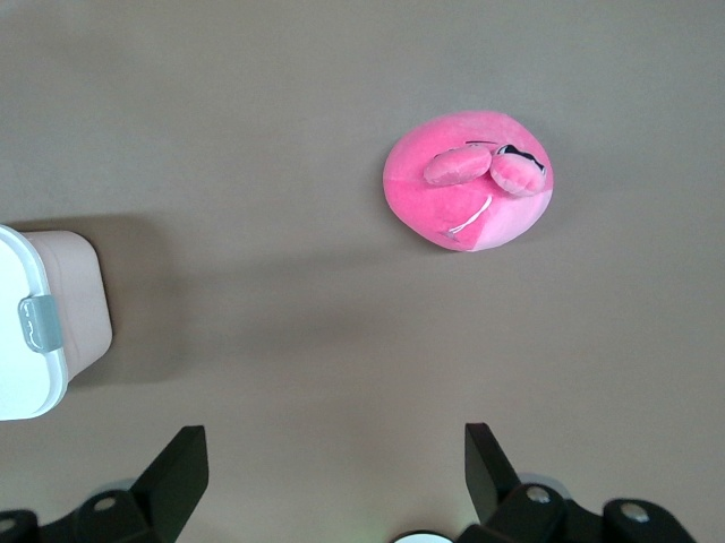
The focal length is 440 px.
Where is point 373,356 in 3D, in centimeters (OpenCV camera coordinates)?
(1.2, 12.1, 63.5)

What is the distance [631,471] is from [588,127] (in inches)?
19.62

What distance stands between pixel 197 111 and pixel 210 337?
0.319 m

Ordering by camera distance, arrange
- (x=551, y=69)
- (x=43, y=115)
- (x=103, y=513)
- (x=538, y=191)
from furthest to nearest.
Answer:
(x=43, y=115)
(x=551, y=69)
(x=538, y=191)
(x=103, y=513)

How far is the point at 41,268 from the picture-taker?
0.498m

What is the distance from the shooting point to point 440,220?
46.7cm

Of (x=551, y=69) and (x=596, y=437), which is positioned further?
(x=596, y=437)

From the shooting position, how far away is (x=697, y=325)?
1.934 feet

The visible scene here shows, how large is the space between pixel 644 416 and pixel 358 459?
421 mm

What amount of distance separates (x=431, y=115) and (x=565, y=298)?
0.999ft

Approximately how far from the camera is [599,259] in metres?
0.582

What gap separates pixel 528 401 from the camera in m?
0.630

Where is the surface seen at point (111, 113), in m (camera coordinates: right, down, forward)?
(-0.344, -0.217, 0.590)

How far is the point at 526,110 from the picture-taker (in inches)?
21.69

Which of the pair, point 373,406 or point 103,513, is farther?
point 373,406

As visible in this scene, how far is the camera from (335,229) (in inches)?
23.65

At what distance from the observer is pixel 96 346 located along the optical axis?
0.602 metres

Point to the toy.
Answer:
[471,194]
